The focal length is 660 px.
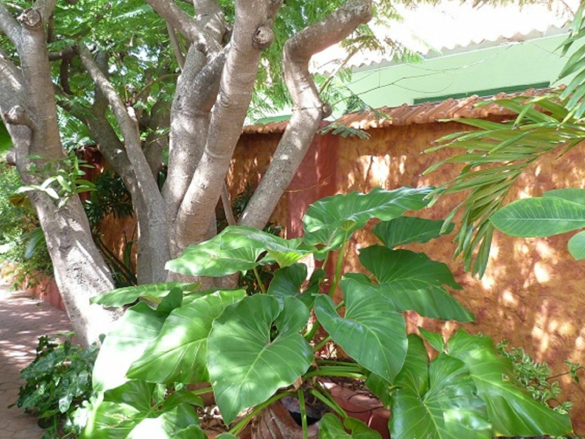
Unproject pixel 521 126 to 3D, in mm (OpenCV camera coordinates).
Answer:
(908, -370, 2666)

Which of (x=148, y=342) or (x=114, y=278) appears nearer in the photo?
(x=148, y=342)

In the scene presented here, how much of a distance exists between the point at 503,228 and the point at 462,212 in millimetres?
2043

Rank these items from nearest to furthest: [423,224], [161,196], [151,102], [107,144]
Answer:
[423,224], [161,196], [107,144], [151,102]

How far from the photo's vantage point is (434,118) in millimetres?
4040

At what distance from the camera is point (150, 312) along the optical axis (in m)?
2.96

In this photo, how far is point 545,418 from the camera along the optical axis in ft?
8.92

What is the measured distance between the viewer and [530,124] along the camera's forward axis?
268 cm

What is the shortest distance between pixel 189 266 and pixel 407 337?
983 millimetres

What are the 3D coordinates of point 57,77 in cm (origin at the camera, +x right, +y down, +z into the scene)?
(-234, -141, 639)

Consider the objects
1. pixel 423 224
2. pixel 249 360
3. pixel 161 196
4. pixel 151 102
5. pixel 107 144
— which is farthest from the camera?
pixel 151 102

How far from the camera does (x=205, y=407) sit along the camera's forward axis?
433cm

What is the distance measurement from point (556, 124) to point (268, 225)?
3164 mm

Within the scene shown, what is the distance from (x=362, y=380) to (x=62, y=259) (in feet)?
6.83

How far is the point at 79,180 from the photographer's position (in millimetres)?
4324

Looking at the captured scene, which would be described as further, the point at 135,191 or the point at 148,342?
the point at 135,191

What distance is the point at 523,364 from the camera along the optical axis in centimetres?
342

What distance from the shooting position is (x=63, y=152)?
4511 mm

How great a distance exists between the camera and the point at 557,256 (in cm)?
359

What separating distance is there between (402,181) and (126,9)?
2706 millimetres

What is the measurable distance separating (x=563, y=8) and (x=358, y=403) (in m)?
3.08

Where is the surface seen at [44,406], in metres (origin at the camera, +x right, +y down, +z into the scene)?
(-1.55, 1.17, 4.05)
